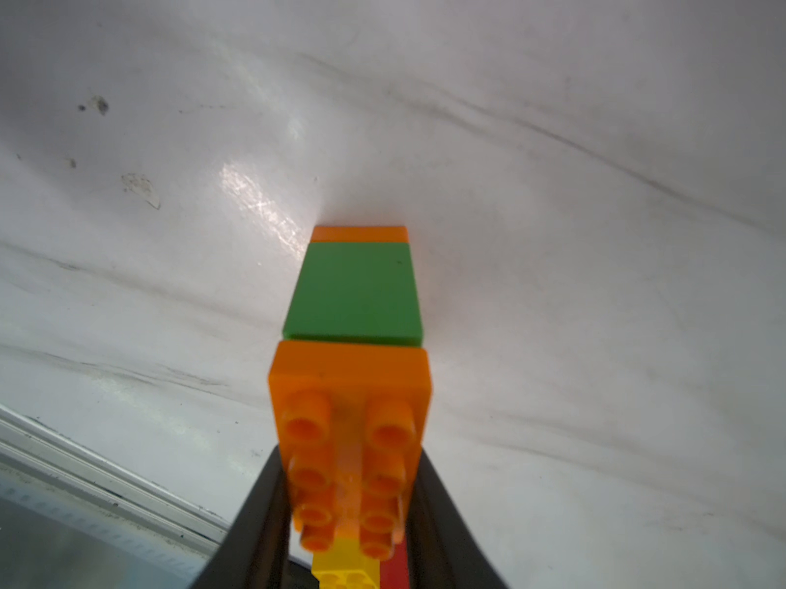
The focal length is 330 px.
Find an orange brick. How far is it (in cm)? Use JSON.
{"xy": [349, 391], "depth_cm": 6.5}
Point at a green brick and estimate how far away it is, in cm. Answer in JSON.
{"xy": [339, 301], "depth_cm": 8.2}
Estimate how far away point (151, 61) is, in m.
0.088
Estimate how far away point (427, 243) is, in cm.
11.2
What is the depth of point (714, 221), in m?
0.102
